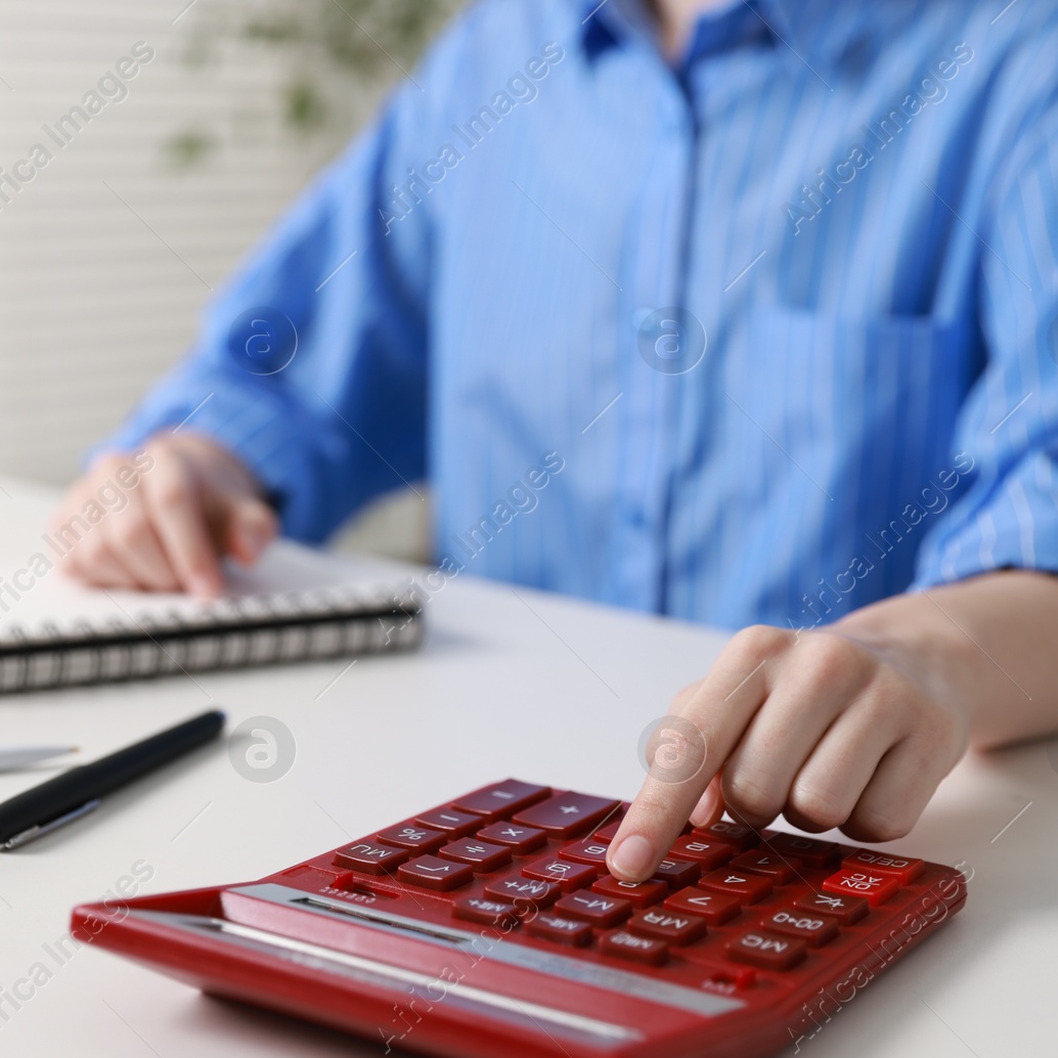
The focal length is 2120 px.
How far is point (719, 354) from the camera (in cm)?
92.1
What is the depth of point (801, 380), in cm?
89.4
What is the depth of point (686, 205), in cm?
92.4
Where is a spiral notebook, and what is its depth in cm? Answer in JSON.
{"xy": [131, 625], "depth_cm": 71.9}
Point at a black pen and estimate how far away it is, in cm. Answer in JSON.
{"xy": [88, 785], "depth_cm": 58.6}
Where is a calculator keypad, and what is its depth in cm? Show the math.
Pixel: (612, 919)
Opposite edges: (333, 854), (887, 919)
Span in the image = √((887 − 333)² + (919 − 854)²) = 558 px
Physical span ≈ 13.3 cm
Distance = focal length × physical span ÷ span in the image = 2120 × 13.3 ÷ 558 = 50.5 cm
